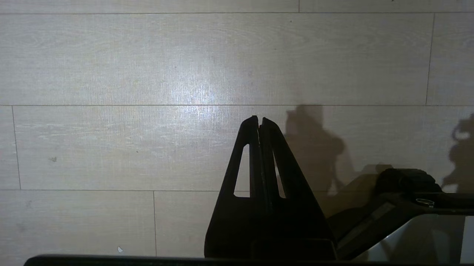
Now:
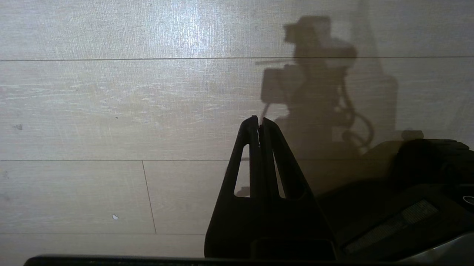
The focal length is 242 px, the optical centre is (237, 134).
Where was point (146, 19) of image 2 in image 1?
[171, 76]
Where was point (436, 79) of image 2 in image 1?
[394, 122]
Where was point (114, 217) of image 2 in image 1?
[119, 249]
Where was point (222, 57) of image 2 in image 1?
[226, 104]
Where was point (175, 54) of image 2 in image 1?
[190, 102]
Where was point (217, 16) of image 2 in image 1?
[223, 75]
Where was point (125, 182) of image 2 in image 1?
[135, 212]
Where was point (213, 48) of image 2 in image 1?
[219, 97]
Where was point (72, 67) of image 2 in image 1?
[108, 110]
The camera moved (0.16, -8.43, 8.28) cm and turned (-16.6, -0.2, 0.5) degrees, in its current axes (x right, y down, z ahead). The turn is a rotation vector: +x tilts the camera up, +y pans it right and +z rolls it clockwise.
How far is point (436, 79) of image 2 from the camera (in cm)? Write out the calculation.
In image 1: (394, 122)
Lens distortion: small
Without the rotation = (394, 122) rotated by (16.6, 0.2, -0.5) degrees = (404, 47)
Parallax in x = 404 - 436 = -32 px
Pixels from centre = 404 - 237 = 167 px
Depth = (focal length · move right - pixels from centre · move ahead) / parallax = (242 · 0.16 - 167 · 8.28) / (-32) = (38.72 - 1382.76) / (-32) = -1344.04 / (-32) = 42.0 cm
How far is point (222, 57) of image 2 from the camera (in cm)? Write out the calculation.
In image 1: (226, 104)
Lens distortion: small
Without the rotation = (226, 104) rotated by (16.6, 0.2, -0.5) degrees = (225, 28)
Parallax in y = 28 - 57 = -29 px
Pixels from centre = 28 - 134 = -106 px
Depth = (focal length · move down - pixels from centre · move ahead) / parallax = (242 · (-8.43) - (-106) · 8.28) / (-29) = (-2040.06 - (-877.68)) / (-29) = -1162.38 / (-29) = 40.1 cm
